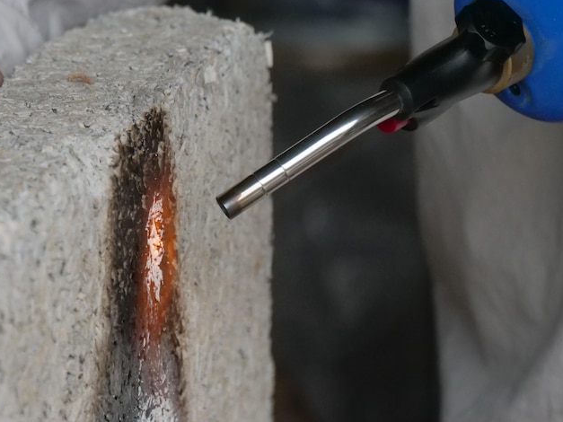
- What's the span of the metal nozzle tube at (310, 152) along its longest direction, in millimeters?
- Taking its longest dimension, the metal nozzle tube at (310, 152) measures about 109 millimeters.
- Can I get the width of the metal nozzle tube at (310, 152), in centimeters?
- A gripper closing on the metal nozzle tube at (310, 152) needs an opening of about 1.4 centimeters.
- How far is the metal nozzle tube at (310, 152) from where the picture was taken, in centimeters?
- The metal nozzle tube at (310, 152) has a depth from the camera of 65.7 centimeters.
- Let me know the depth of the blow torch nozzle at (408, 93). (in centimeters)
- The blow torch nozzle at (408, 93) is at a depth of 68.7 centimeters.
